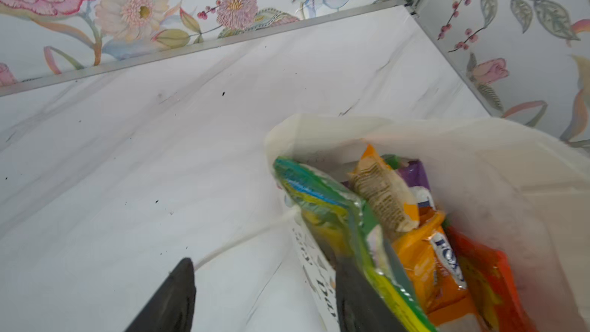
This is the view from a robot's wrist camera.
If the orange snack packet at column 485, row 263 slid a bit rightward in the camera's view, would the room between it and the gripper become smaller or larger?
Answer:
Larger.
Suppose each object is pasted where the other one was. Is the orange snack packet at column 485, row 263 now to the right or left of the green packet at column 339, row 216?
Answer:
Left.
